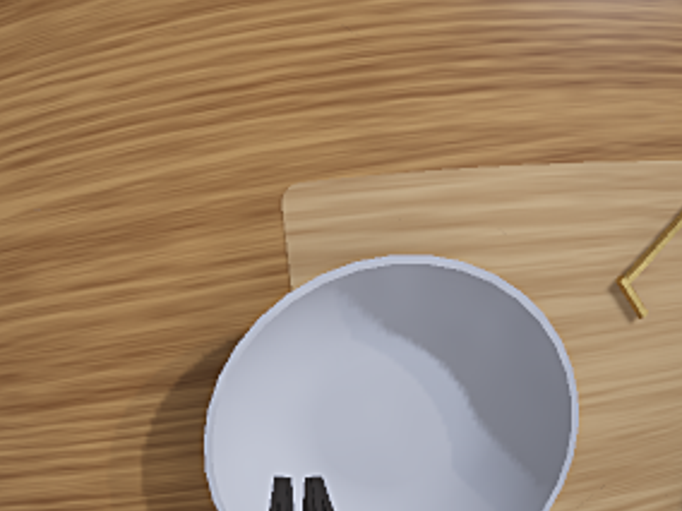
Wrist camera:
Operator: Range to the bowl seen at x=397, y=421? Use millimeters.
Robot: 242 mm
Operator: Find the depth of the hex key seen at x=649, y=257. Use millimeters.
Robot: 245 mm
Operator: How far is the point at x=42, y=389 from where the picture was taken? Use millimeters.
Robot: 228 mm
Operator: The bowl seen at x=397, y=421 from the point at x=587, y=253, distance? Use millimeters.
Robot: 111 mm
